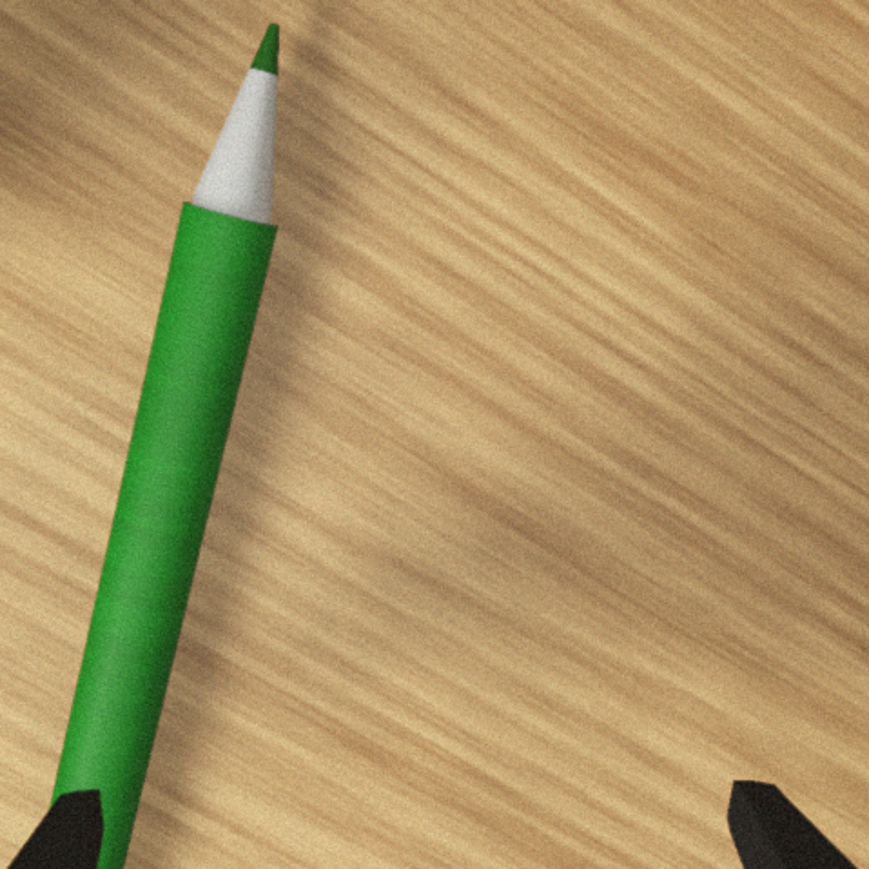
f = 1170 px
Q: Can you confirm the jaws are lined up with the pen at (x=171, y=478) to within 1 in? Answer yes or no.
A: no
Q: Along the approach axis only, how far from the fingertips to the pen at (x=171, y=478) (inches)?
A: The pen at (x=171, y=478): 0.7 in.
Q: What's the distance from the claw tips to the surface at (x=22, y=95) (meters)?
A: It measures 0.092 m.
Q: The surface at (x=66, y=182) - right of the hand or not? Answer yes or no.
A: no
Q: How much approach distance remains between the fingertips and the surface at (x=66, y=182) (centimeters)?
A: 3.6 cm or so.
